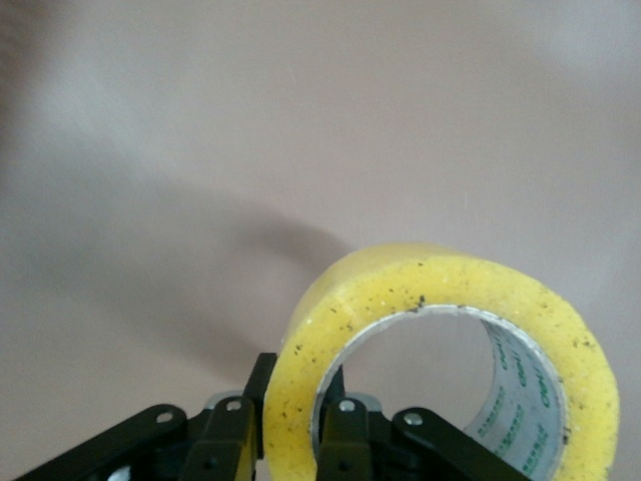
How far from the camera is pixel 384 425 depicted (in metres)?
0.116

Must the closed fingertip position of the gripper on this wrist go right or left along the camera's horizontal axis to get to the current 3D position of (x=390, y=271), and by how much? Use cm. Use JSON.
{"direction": "right", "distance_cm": 2.9}

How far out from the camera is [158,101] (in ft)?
0.857

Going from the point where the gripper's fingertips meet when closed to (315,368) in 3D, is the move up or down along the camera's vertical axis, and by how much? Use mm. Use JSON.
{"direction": "up", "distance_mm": 26}

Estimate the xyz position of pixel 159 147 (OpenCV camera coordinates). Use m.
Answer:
(-0.111, -0.066, 0.262)

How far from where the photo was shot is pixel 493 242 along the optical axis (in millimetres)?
287

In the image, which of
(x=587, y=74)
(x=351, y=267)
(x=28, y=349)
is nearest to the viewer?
(x=351, y=267)

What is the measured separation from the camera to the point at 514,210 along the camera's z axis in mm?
288

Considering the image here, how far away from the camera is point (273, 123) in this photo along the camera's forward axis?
0.882ft

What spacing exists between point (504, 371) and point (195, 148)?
0.226 metres

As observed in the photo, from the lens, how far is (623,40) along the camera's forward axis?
291mm

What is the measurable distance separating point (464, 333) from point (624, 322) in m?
0.130

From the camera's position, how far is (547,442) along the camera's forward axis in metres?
0.121

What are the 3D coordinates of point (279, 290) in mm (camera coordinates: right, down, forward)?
(-31, 32, 273)

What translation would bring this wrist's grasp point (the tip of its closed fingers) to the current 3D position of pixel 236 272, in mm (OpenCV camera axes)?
(-50, -43, 105)

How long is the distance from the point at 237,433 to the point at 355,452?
3.4 cm

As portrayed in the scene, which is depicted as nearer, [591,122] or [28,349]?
[28,349]

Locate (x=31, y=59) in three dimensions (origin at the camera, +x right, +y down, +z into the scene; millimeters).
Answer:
(-192, -121, 253)

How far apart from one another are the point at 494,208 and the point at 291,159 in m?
0.153

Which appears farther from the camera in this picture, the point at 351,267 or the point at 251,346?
the point at 251,346

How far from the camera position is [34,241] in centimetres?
25.6

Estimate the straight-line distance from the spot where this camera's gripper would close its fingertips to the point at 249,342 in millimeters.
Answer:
115

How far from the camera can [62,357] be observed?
0.853 ft

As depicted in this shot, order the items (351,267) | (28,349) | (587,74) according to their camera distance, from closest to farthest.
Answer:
(351,267) < (28,349) < (587,74)

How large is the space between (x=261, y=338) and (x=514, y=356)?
0.175m

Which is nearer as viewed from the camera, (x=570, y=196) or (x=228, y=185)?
(x=228, y=185)

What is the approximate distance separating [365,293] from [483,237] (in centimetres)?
20.5
